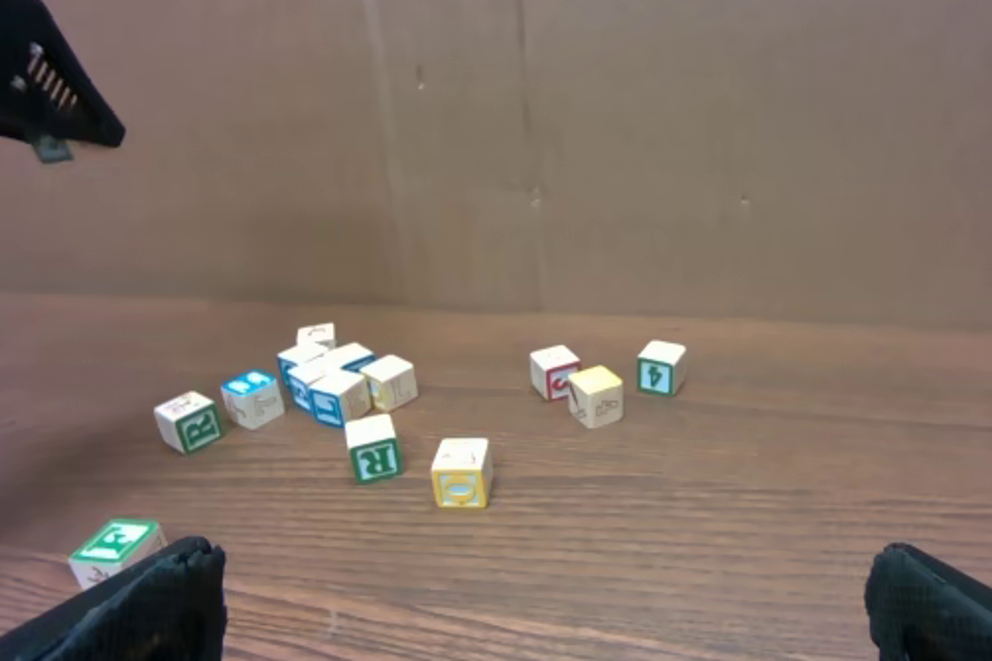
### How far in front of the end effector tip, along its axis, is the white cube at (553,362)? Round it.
36 centimeters more.

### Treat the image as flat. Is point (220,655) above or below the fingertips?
In the image, point (220,655) is below the fingertips.

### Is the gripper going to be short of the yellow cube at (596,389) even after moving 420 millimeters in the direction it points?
no

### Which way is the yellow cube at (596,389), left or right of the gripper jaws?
Looks like right.

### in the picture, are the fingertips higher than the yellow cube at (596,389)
No.

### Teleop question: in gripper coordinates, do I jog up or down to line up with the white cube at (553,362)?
To aim directly at the white cube at (553,362), the end effector must shift, in its own frame, down.

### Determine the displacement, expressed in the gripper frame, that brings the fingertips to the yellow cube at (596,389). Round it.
Go 2 centimeters to the right, 14 centimeters down and 32 centimeters forward.

